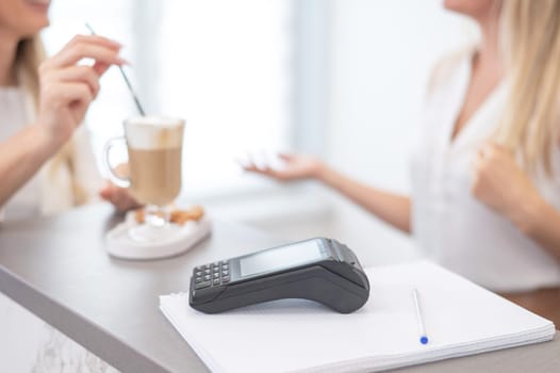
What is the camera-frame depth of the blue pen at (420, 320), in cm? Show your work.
Opposite edges: (413, 289), (425, 345)
Real size across the line of sight ≈ 6.2 cm
Apparent size = sqrt((425 - 413)^2 + (345 - 289)^2) = 57 px
Focal length ≈ 820 px
Depth = focal length * real size / apparent size = 820 * 6.2 / 57 = 89.2 cm
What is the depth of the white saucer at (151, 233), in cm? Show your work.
Opposite edges: (105, 235), (204, 239)
Real size across the line of sight ≈ 14.8 cm
Apparent size = sqrt((204 - 105)^2 + (239 - 235)^2) = 99 px
Depth = focal length * real size / apparent size = 820 * 14.8 / 99 = 122.6 cm
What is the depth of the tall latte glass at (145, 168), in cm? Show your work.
Opposite edges: (147, 116), (147, 207)
Real size across the line of sight ≈ 14.1 cm
Apparent size = 207 - 116 = 91 px
Depth = focal length * real size / apparent size = 820 * 14.1 / 91 = 127.1 cm
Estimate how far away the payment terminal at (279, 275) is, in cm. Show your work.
Opposite edges: (190, 277), (368, 277)
Real size across the line of sight ≈ 19.8 cm
Apparent size = 368 - 190 = 178 px
Depth = focal length * real size / apparent size = 820 * 19.8 / 178 = 91.2 cm
